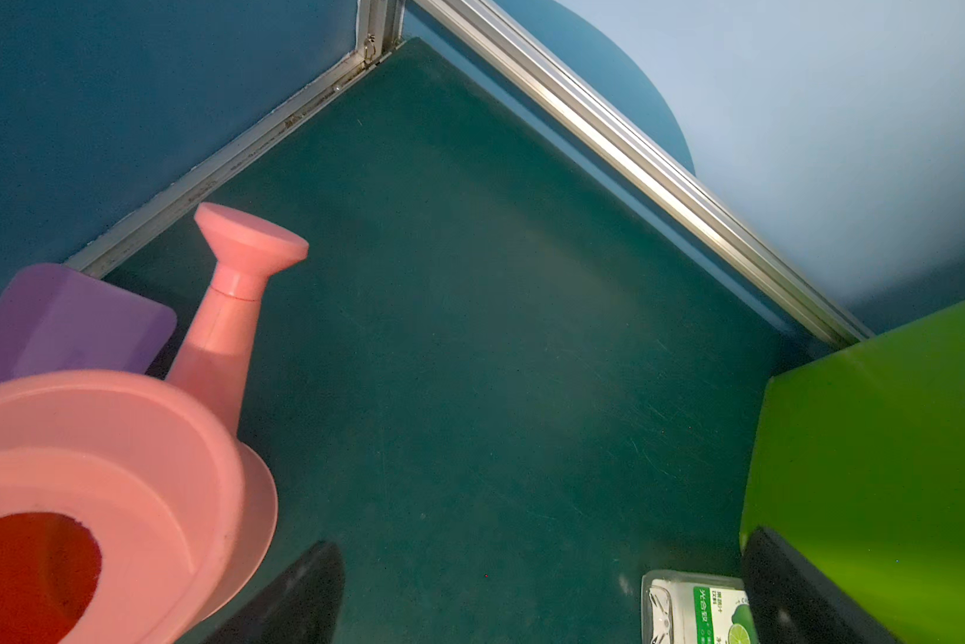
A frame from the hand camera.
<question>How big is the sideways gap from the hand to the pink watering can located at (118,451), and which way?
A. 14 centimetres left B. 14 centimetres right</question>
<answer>A</answer>
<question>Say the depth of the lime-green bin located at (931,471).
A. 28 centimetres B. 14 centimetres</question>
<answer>A</answer>
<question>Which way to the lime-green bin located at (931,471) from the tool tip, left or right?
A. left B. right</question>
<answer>B</answer>
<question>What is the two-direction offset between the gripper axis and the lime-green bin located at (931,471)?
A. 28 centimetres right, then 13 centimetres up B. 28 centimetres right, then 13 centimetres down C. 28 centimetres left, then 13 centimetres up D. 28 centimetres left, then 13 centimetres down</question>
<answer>B</answer>
